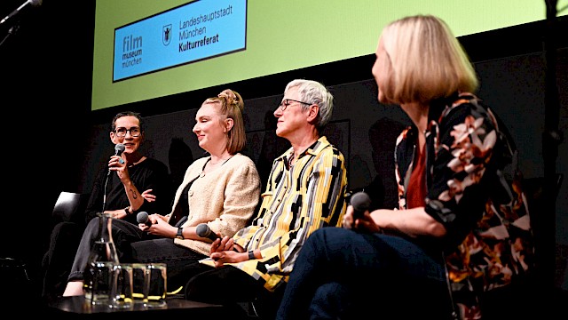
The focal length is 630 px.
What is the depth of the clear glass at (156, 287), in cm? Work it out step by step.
Edge pixels: (157, 263), (156, 306)
Physical span ≈ 11.9 cm
Span in pixels = √((157 − 156)² + (306 − 263)²) = 43 px
Depth = focal length × physical span / span in pixels = 630 × 11.9 / 43 = 174.3 cm
